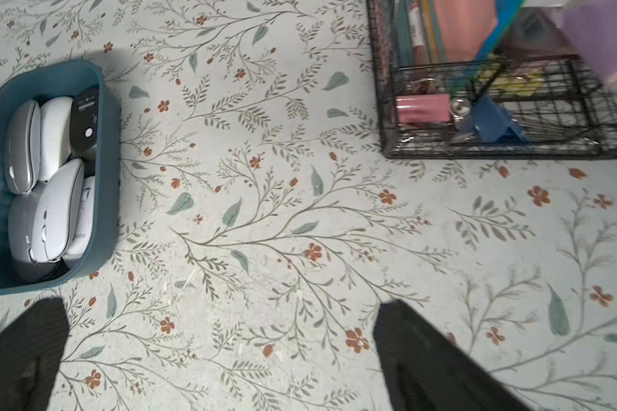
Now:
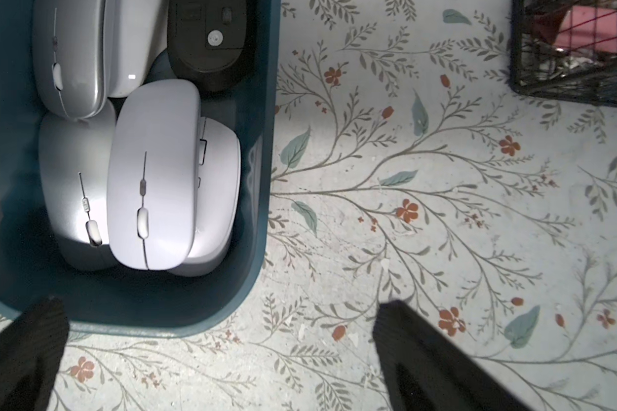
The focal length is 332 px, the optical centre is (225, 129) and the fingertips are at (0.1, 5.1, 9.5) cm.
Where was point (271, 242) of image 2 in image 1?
[216, 280]
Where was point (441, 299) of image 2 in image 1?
[346, 321]
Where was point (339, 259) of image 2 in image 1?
[265, 291]
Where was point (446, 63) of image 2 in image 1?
[333, 144]
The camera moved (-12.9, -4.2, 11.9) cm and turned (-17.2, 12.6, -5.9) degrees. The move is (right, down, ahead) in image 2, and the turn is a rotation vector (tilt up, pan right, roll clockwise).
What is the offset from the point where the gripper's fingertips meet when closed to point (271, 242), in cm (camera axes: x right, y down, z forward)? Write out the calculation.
Same point in image 1: (216, 280)
Lens distortion: small
With the camera's turn undone = (216, 280) rotated by (17.2, -12.6, 5.9) degrees = (135, 169)
Disparity in x = 135 - 271 = -136 px
Pixels from centre = 135 - 225 = -90 px
Depth = (focal length * move right - pixels from centre * move ahead) / disparity = (332 * (-12.9) - (-90) * 11.9) / (-136) = (-4282.8 - (-1071)) / (-136) = -3211.8 / (-136) = 23.6 cm
Right of the camera: about 3.2 cm
Down from the camera: about 7.5 cm
From the fingertips = (right, down, depth) - fingertips = (3.2, 7.5, 23.6) - (0.1, 5.1, 9.5) = (3.1, 2.4, 14.1) cm
Between the fingers? no
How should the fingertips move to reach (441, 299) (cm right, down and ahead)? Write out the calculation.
Same point in image 1: (346, 321)
Lens distortion: small
With the camera's turn undone = (346, 321) rotated by (17.2, -12.6, 5.9) degrees = (247, 205)
Disparity in x = 247 - 441 = -194 px
Pixels from centre = 247 - 225 = 22 px
Depth = (focal length * move right - pixels from centre * move ahead) / disparity = (332 * (-12.9) - 22 * 11.9) / (-194) = (-4282.8 - 261.8) / (-194) = -4544.6 / (-194) = 23.4 cm
Right of the camera: about 15.2 cm
Down from the camera: about 11.2 cm
From the fingertips = (right, down, depth) - fingertips = (15.2, 11.2, 23.4) - (0.1, 5.1, 9.5) = (15.1, 6.1, 13.9) cm
Between the fingers? no
